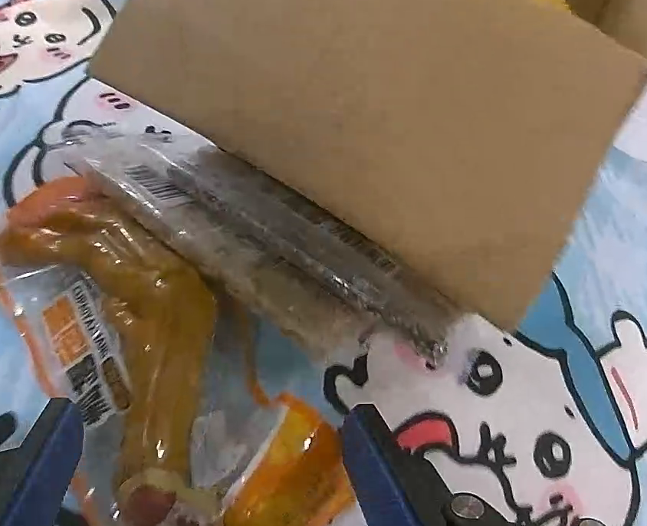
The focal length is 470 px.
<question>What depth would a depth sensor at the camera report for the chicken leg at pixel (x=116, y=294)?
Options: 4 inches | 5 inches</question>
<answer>5 inches</answer>
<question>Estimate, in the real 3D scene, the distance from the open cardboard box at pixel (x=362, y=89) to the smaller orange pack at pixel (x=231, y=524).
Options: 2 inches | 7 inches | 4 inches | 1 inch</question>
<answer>4 inches</answer>
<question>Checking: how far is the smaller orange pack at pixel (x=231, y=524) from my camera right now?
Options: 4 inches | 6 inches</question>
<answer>4 inches</answer>
